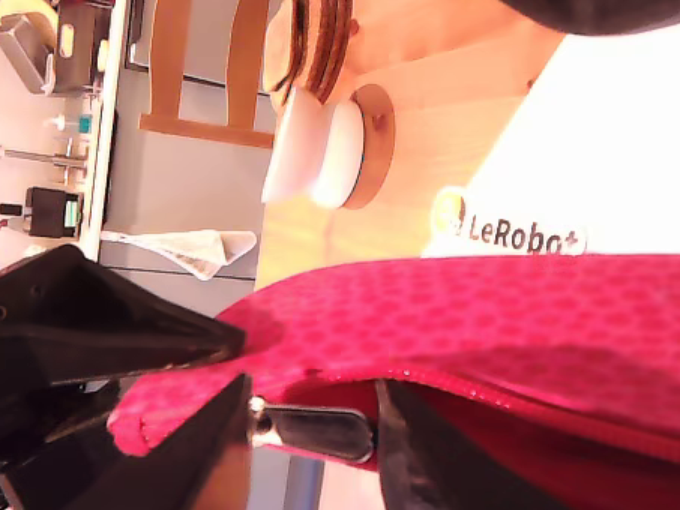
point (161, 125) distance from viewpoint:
44.0 in
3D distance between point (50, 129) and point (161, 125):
50.3 in
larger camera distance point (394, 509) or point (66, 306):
point (66, 306)
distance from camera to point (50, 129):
86.5 in
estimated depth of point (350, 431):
5.2 in
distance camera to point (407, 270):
7.8 in
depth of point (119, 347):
7.0 in
